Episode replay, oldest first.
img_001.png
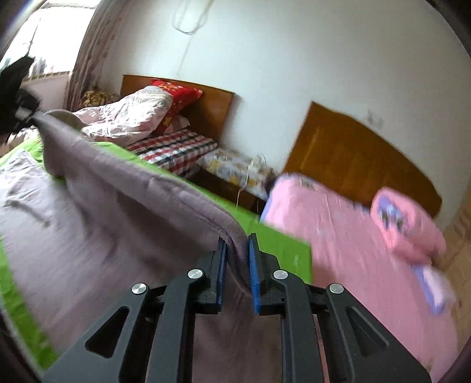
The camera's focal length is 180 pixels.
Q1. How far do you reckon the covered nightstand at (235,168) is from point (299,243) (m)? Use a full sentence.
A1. The distance of the covered nightstand at (235,168) from point (299,243) is about 0.89 meters.

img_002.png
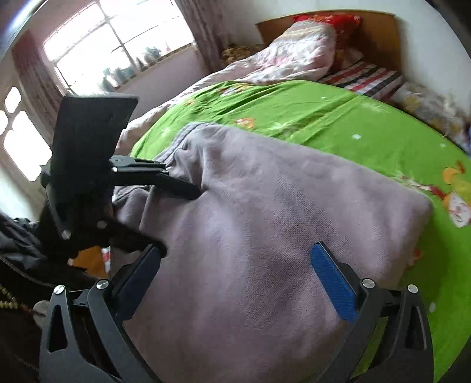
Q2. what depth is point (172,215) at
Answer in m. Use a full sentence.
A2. The scene depth at point (172,215) is 0.17 meters.

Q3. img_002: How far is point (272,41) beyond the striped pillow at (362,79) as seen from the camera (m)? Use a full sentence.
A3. The additional distance from the camera to point (272,41), beyond the striped pillow at (362,79), is 0.73 meters.

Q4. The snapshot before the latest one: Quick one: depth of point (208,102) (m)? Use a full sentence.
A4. Seen from the camera, point (208,102) lies at a depth of 1.46 meters.

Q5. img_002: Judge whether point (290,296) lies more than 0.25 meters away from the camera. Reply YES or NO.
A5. NO.

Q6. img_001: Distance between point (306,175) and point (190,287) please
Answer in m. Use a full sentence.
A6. The Euclidean distance from point (306,175) to point (190,287) measures 1.39 meters.

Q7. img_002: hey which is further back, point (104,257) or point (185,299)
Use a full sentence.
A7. Comparing point (104,257) with point (185,299), the object at greater depth is point (104,257).

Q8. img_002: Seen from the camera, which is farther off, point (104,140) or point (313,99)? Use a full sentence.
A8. Of point (104,140) and point (313,99), the one sitting further away is point (313,99).

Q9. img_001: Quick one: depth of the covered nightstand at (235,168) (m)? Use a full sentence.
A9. The camera sees the covered nightstand at (235,168) at a depth of 1.27 meters.

